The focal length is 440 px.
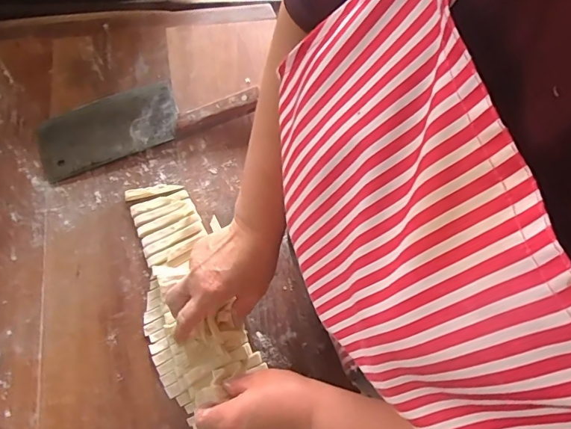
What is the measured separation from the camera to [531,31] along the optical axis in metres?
0.16

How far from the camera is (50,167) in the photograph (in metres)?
0.54

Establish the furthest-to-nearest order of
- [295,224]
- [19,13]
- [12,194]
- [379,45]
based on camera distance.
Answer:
[19,13]
[12,194]
[295,224]
[379,45]

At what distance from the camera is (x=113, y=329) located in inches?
18.60

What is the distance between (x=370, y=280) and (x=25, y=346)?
419 millimetres

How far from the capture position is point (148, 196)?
1.729ft

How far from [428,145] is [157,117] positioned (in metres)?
0.45

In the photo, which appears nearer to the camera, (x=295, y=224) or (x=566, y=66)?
(x=566, y=66)

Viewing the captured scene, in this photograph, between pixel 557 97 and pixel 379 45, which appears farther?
pixel 379 45

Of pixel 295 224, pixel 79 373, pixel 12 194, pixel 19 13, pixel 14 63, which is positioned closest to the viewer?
pixel 295 224

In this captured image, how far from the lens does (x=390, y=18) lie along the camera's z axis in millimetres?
199

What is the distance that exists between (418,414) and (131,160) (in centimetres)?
44.3

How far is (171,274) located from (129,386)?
0.12 m

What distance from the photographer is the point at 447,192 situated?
17.9cm

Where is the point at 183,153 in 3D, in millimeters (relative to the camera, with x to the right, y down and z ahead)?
(-131, -78, 555)

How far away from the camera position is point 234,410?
0.37 meters

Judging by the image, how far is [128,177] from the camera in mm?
537

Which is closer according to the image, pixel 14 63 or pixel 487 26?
pixel 487 26

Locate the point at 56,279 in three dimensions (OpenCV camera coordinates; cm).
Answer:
(-26.3, 7.5, 48.9)

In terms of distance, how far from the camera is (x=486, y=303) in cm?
16.9

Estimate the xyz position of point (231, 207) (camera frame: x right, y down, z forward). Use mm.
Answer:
(-67, -9, 530)

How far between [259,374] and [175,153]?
11.63 inches

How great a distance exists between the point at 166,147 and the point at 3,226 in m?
0.22
